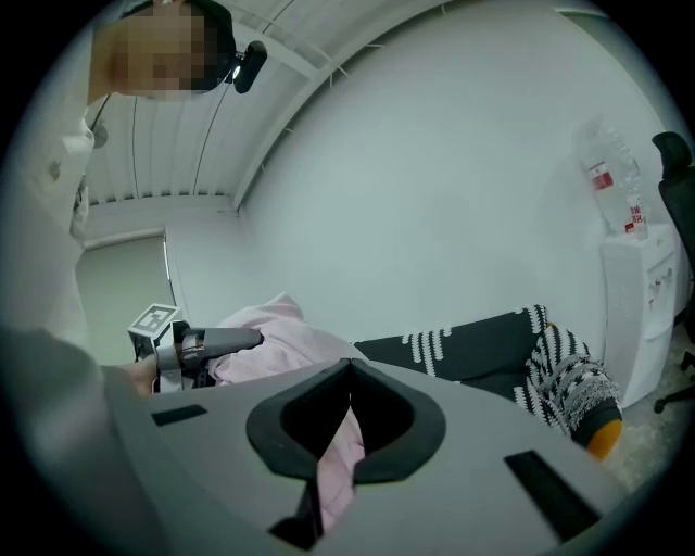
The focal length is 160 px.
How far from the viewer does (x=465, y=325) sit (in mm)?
774

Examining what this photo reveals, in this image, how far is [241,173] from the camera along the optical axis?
1633 mm

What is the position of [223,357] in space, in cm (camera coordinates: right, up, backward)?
(-16.3, -10.3, -16.9)

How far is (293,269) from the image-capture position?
155.4 centimetres

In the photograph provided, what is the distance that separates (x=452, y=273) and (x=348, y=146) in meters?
1.120

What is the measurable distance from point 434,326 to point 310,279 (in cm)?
105.9

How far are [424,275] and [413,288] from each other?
10.2cm

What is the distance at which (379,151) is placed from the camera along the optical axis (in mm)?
895

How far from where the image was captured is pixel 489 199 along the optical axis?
622mm

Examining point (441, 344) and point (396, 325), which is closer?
point (441, 344)

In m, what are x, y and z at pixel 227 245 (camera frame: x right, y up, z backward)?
(-1.582, 0.417, -1.817)

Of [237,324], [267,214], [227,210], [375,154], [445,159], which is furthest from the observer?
[227,210]

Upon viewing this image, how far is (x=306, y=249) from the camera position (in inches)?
55.44

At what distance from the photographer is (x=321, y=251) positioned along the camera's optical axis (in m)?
1.307

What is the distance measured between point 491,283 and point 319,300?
123.2cm

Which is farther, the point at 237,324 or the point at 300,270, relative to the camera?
the point at 300,270

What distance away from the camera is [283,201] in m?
1.501

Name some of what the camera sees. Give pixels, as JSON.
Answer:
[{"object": "cloth", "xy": [278, 343]}]
